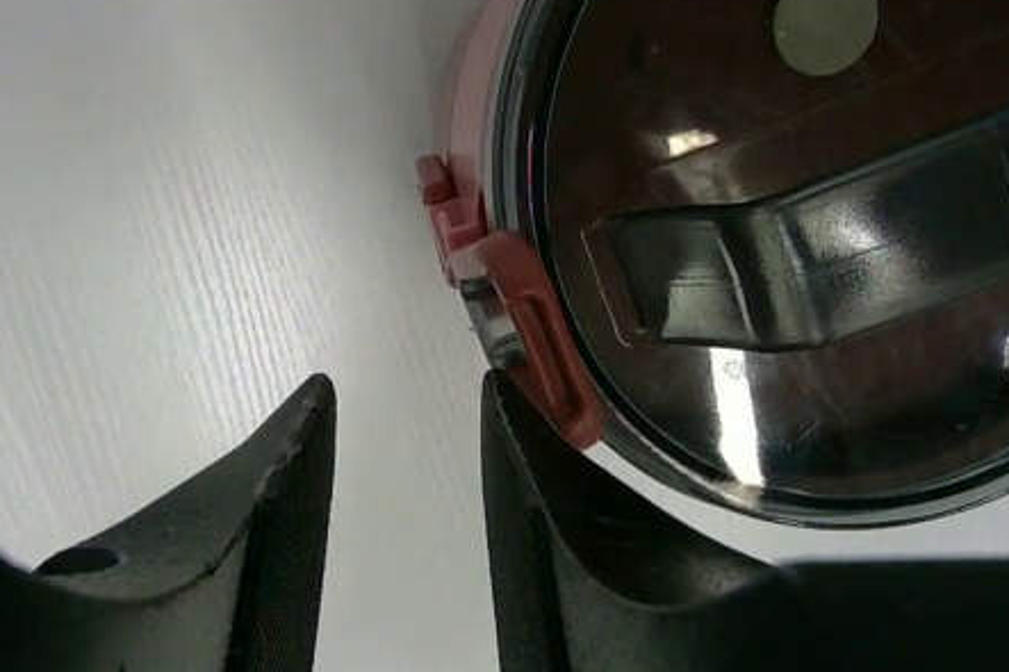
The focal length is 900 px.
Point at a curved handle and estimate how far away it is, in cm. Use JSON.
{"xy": [809, 265], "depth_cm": 13.8}
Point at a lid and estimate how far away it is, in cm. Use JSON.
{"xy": [830, 178], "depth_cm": 13.5}
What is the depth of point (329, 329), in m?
0.345
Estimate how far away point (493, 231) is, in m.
0.157
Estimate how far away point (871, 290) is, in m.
0.138
